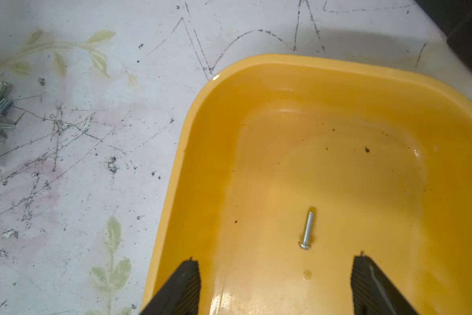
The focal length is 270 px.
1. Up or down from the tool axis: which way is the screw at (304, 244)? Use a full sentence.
In the gripper's own frame, the vertical direction toward the screw at (304, 244) is down.
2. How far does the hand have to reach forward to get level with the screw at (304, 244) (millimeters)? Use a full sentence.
Along the gripper's pointing direction, the screw at (304, 244) lies ahead of the fingertips by 69 millimeters.
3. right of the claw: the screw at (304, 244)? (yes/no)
Yes.
